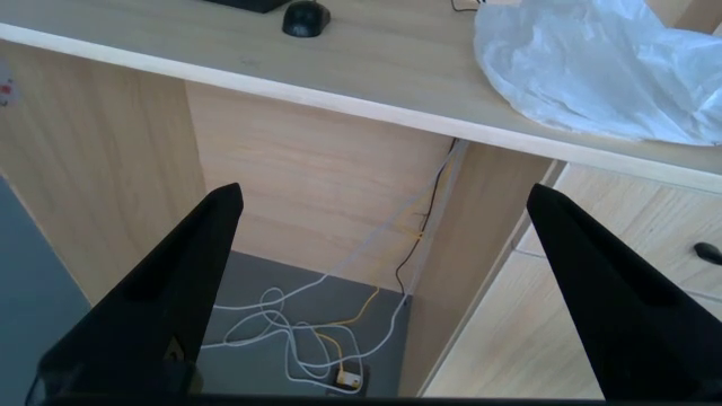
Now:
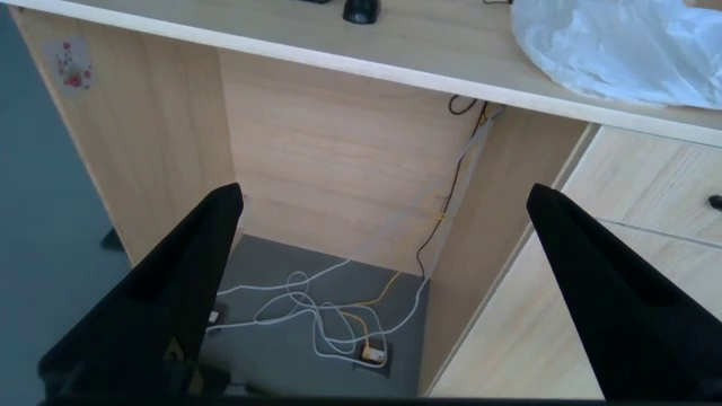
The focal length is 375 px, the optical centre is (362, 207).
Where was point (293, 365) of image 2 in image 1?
[263, 391]
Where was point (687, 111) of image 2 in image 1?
[667, 146]
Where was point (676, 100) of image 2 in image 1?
[653, 135]
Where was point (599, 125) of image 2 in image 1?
[564, 162]
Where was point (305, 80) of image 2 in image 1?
hidden
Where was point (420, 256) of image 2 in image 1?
[399, 274]
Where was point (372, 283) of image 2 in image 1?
[351, 301]
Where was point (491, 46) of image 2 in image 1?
[449, 64]
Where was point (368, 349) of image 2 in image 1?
[343, 373]
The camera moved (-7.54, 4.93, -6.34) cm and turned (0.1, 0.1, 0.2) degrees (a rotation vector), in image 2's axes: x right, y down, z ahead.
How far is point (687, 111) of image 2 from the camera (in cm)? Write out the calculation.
Match in image 1: (667, 146)
Lens distortion: small
With the camera's turn undone = (667, 146) rotated by (-0.1, -0.1, -0.2) degrees = (666, 146)
Disparity in y = 146 − 111 = 35 px
Pixels from centre = 146 − 207 = -61 px
Depth = (focal length × move down − pixels from centre × move ahead) ÷ disparity = (375 × 4.93 − (-61) × (-6.34)) ÷ 35 = (1848.75 − 386.74) ÷ 35 = 1462.01 ÷ 35 = 41.8 cm
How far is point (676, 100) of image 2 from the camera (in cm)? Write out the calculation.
Match in image 1: (653, 135)
Lens distortion: small
With the camera's turn undone = (653, 135) rotated by (-0.1, -0.1, -0.2) degrees = (652, 135)
Disparity in y = 135 − 100 = 35 px
Pixels from centre = 135 − 207 = -72 px
Depth = (focal length × move down − pixels from centre × move ahead) ÷ disparity = (375 × 4.93 − (-72) × (-6.34)) ÷ 35 = (1848.75 − 456.48) ÷ 35 = 1392.27 ÷ 35 = 39.8 cm
